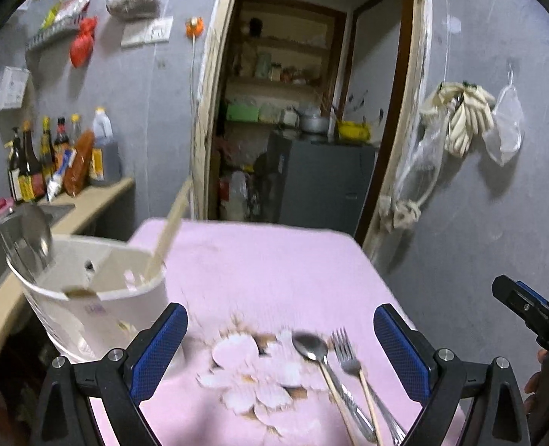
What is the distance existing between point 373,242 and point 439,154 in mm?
472

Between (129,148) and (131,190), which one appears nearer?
(129,148)

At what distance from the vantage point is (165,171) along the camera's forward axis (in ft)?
2.27

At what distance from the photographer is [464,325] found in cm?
50.7

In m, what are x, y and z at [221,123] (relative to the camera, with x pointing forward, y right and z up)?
(1.662, -0.407, 0.770)

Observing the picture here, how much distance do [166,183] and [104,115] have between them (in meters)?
0.32

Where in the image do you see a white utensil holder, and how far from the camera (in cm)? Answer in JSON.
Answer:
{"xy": [94, 298], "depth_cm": 11.7}

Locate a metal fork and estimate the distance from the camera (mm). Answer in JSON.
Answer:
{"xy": [346, 355], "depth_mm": 241}

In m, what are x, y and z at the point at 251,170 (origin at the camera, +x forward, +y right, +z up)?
(1.836, -0.182, 0.419)

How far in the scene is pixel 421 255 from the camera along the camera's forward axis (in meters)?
0.78

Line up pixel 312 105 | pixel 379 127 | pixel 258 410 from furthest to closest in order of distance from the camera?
pixel 312 105 > pixel 379 127 > pixel 258 410

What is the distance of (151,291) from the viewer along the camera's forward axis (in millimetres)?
139

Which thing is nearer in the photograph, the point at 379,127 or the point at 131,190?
the point at 131,190

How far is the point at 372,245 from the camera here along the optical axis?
946 millimetres

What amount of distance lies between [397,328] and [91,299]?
0.588ft

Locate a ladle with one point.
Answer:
(35, 229)

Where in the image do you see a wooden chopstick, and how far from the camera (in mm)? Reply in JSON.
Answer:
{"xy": [168, 233], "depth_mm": 149}

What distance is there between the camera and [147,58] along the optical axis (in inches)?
20.05

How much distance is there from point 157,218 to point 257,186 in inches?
43.60

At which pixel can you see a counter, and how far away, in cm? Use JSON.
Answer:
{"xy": [94, 203], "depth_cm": 48.7}

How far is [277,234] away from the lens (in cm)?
47.0

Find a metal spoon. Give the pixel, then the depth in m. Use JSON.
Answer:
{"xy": [310, 346], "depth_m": 0.247}

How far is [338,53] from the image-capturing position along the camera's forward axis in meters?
1.52
